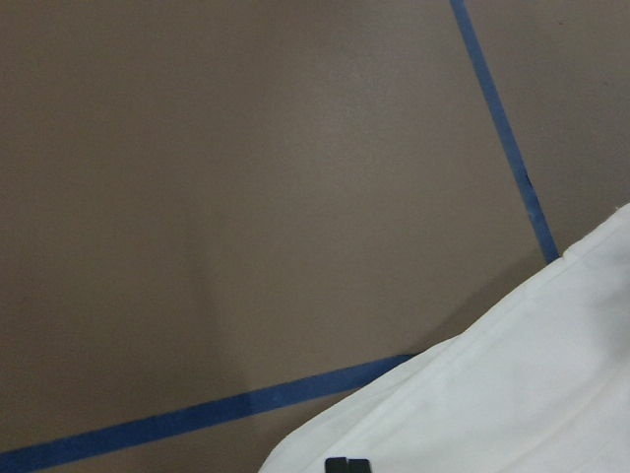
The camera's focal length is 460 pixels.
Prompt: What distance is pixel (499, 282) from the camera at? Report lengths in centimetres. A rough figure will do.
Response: I'd say 25 centimeters.

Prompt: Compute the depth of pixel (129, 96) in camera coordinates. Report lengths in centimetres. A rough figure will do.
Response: Looks like 23 centimeters.

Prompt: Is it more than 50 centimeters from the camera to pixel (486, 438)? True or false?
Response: false

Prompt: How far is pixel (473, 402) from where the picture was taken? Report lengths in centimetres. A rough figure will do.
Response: Roughly 22 centimeters.

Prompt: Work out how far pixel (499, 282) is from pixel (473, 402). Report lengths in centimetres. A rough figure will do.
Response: They're about 7 centimeters apart.

